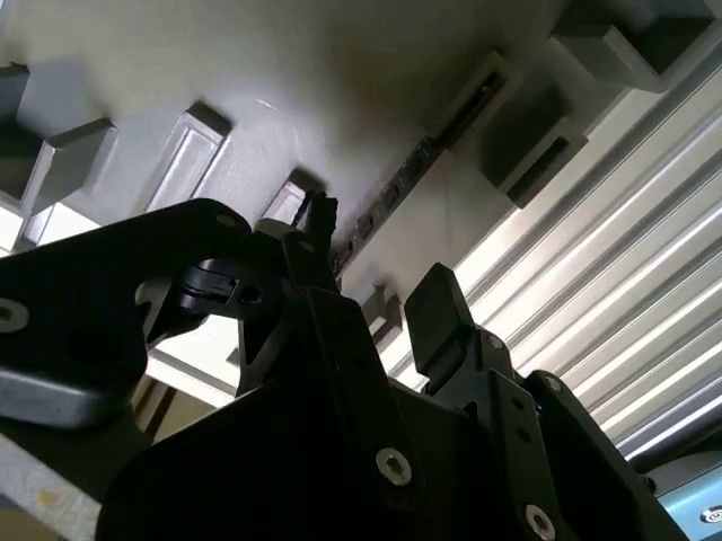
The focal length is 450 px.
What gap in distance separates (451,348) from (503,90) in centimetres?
9.4

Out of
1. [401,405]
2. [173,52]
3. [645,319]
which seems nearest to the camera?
[401,405]

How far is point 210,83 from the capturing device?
173 mm

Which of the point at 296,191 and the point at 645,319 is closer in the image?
the point at 296,191

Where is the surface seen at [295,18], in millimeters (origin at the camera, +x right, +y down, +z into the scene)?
(-24, -92, 162)

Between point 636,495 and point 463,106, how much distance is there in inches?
5.04

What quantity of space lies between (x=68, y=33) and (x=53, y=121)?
0.035 m

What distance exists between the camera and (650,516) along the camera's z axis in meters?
0.078

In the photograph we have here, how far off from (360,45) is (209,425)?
150mm

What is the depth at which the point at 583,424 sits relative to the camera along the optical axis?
97 millimetres

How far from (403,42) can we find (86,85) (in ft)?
0.407

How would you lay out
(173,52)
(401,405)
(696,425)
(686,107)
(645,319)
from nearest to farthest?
(401,405)
(173,52)
(686,107)
(645,319)
(696,425)

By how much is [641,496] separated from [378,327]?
0.136 meters

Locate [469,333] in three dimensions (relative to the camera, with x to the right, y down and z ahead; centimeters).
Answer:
(3.0, 1.8, 12.3)

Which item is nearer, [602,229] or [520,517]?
[520,517]

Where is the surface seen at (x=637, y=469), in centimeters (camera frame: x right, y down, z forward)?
(19.0, 13.7, 30.2)

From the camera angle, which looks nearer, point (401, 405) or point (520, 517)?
point (520, 517)

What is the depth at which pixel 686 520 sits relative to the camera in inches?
10.52

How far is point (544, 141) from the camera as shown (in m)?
0.166

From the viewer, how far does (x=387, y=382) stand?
0.079 m

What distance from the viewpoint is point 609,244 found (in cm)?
22.0

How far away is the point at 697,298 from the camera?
0.238m

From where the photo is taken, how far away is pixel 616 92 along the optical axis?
180 mm
